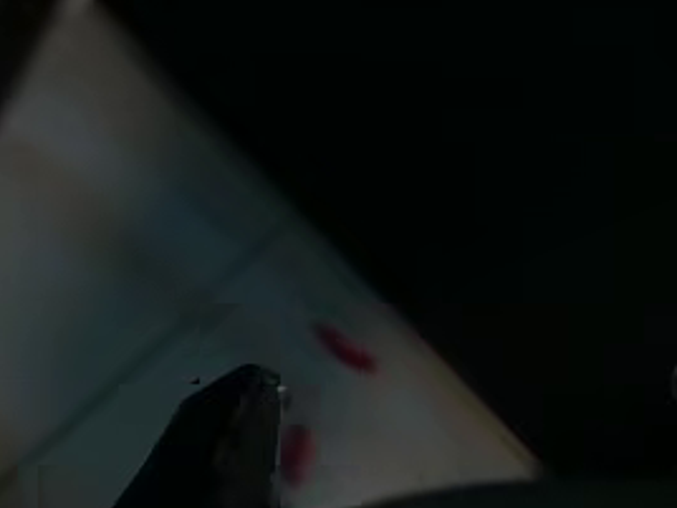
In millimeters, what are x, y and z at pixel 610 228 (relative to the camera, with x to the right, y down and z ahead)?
(226, -21, 855)

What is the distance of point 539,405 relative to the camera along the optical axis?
3.236ft

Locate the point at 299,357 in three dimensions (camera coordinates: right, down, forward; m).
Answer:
(-0.039, 0.106, 1.057)

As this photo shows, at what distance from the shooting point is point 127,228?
3.363 ft

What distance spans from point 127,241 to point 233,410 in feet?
3.077

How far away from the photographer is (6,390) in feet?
2.873

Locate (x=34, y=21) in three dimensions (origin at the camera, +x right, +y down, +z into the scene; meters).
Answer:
(-0.243, -0.186, 0.837)

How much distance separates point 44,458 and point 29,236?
0.697 ft

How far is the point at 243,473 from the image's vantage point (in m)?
0.095

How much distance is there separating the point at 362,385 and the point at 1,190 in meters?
0.404

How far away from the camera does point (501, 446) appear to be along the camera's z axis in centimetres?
106.0

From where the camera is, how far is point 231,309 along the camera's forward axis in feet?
3.433

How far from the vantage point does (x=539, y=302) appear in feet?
3.043

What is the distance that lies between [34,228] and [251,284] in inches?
9.01

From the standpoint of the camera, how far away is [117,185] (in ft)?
3.418

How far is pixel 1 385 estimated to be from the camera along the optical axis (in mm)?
876
